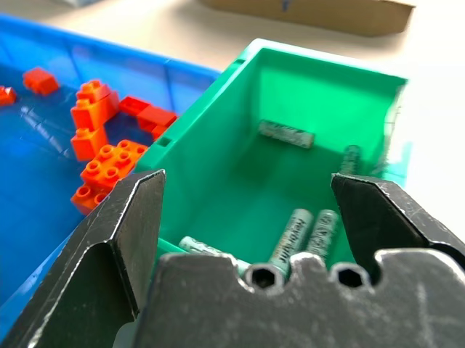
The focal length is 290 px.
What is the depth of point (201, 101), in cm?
18.9
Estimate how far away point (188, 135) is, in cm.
17.5
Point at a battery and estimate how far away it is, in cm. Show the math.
Location: (291, 241)
Opposite edges: (282, 235), (301, 245)
Size in pixels = sqrt((301 - 282)^2 + (245 - 235)^2) = 21 px
Real size ≈ 1.4 cm
Depth = focal length * real size / size in pixels = 290 * 1.4 / 21 = 19.3 cm
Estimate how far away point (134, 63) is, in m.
0.265
